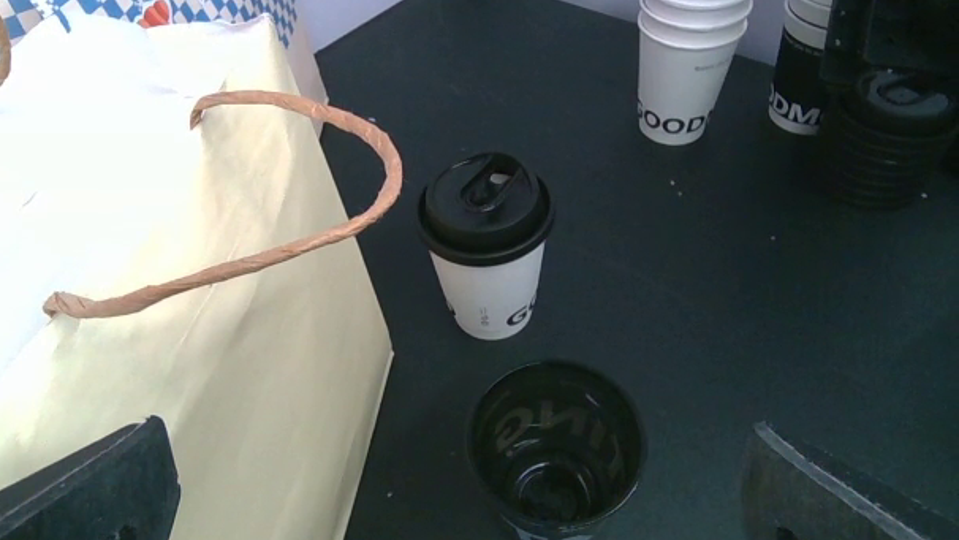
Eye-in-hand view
Pushing it away from the image centre, which direction does the cream bag @ (173, 203) go: left or right? Answer: Left.
Looking from the bottom of the picture upward, is the lidless black cup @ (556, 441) seen later than the black lid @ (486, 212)? Answer: No.
